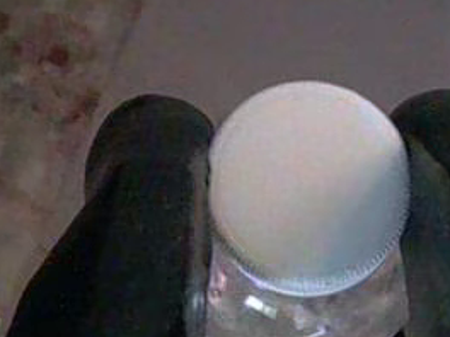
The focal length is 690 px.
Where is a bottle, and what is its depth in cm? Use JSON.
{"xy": [307, 194], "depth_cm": 8.5}
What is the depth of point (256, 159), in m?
0.087
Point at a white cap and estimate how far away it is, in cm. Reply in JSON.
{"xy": [307, 159], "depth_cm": 8.7}
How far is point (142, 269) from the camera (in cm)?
6.2
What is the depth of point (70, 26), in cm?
70.0
